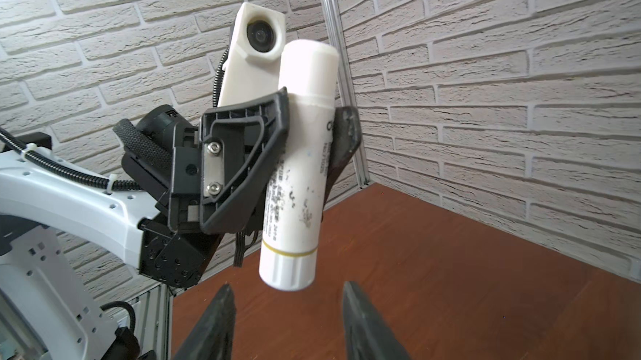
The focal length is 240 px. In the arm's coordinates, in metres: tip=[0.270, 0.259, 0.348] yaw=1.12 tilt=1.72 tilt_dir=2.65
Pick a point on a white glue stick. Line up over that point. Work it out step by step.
White glue stick: at (295, 185)
Going straight down, the gripper lands at: (284, 296)
Gap right in the picture ≈ 0.016 m
Gap up in the picture ≈ 0.010 m
Picture right, in the arm's axes = (cos(yaw), sin(yaw)) = (cos(1.12), sin(1.12)) = (0.436, 0.900)
Picture up, in the arm's axes = (-sin(yaw), cos(yaw)) = (-0.900, 0.436)
Move = gap right * picture right + gap up * picture up = 0.016 * (0.436, 0.900) + 0.010 * (-0.900, 0.436) = (-0.002, 0.019) m
New position = tip + move = (0.270, 0.259) + (-0.002, 0.019) = (0.268, 0.278) m
Distance to move = sqrt((-0.002)^2 + 0.019^2) = 0.019 m
Lined up to begin with (within 0.02 m)? 0.019 < 0.02, so yes
